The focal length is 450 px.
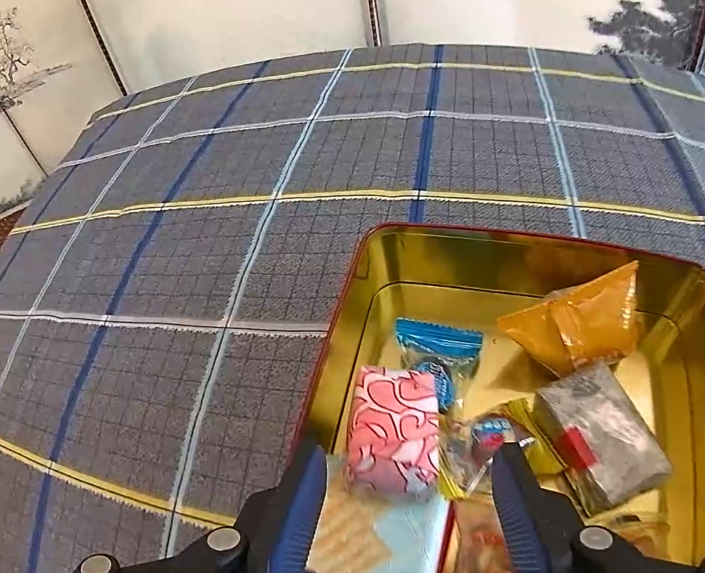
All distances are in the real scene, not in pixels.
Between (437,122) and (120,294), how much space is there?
0.914 ft

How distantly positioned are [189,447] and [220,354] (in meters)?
0.057

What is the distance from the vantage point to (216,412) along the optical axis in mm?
222

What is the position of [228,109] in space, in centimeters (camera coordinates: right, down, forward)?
(-13.4, -18.9, 43.7)

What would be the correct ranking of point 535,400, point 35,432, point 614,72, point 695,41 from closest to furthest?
point 535,400
point 35,432
point 614,72
point 695,41

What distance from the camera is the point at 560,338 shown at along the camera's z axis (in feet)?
0.584

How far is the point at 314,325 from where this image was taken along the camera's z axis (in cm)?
24.3

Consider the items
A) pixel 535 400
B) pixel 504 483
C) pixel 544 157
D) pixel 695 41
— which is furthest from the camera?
pixel 695 41

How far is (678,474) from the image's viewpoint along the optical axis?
0.505 ft

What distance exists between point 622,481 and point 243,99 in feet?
1.545

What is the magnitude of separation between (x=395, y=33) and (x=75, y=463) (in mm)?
667

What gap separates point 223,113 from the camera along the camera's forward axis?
432 mm

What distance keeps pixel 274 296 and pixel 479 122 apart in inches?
8.66

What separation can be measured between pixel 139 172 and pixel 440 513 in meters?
0.400

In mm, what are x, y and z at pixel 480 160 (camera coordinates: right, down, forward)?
(91, -94, 309)

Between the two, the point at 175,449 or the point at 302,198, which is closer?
the point at 175,449

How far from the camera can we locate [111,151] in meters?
0.451

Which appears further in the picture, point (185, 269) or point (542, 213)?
point (185, 269)

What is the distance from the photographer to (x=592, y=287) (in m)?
0.170

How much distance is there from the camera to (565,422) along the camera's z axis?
15.8 centimetres

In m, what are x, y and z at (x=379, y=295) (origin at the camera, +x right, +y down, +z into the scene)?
(0.014, 0.005, 0.237)

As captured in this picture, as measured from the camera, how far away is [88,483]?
0.208 m

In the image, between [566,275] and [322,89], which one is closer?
[566,275]
